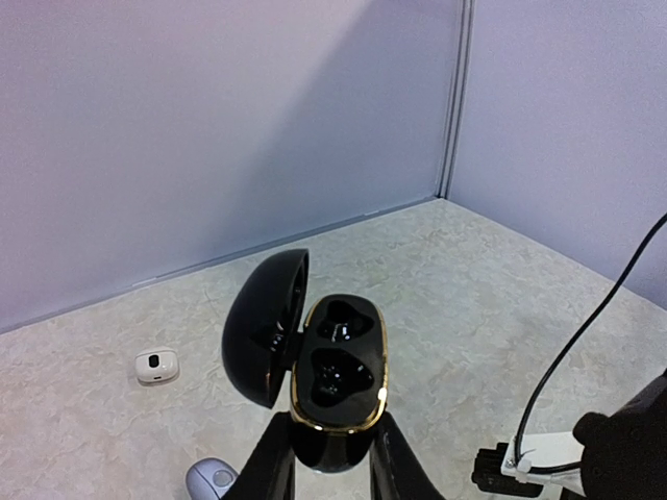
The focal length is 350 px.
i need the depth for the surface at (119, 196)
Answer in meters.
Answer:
0.466 m
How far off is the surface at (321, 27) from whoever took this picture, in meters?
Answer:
0.552 m
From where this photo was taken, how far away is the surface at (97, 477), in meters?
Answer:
0.241 m
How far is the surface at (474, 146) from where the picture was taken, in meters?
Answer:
0.878 m
